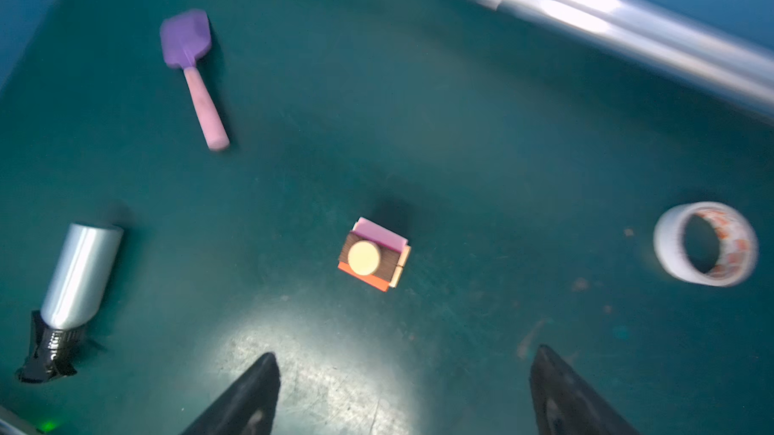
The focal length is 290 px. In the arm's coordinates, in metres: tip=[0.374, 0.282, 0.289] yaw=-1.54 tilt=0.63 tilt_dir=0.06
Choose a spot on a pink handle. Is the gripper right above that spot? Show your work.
Pink handle: pixel (216, 138)
Where the gripper would land: (398, 282)
Offset right in the picture ≈ -0.233 m
Offset up in the picture ≈ 0.172 m
Picture right, in the arm's axes = (cos(yaw), sin(yaw)) = (cos(-1.54), sin(-1.54)) = (0.031, -1.000)
Picture up, in the arm's axes = (-sin(yaw), cos(yaw)) = (1.000, 0.031)
Move = offset right * picture right + offset up * picture up = -0.233 * (0.031, -1.000) + 0.172 * (1.000, 0.031) = (0.165, 0.238) m
Goal = tip + move = (0.374, 0.282) + (0.165, 0.238) = (0.539, 0.520) m
Distance to move = sqrt(0.165^2 + 0.238^2) = 0.290 m
Lined up (within 0.02 m)? 0.290 >= 0.02, so no
